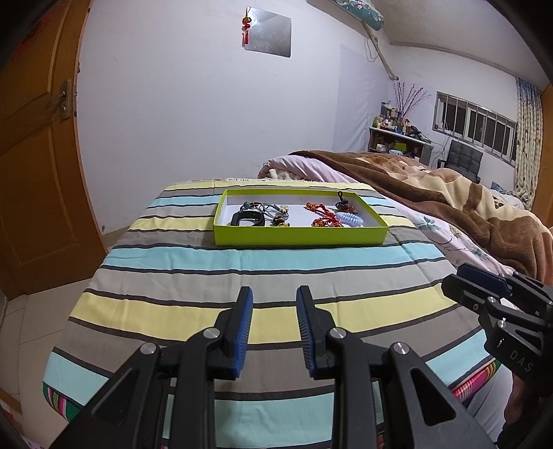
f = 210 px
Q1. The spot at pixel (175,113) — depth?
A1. about 1.012 metres

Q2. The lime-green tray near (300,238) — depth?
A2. about 0.307 metres

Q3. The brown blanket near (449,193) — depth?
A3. about 0.649 metres

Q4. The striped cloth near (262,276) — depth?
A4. about 0.259 metres

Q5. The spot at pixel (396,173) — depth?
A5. about 0.842 metres

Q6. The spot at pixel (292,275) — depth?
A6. about 0.264 metres

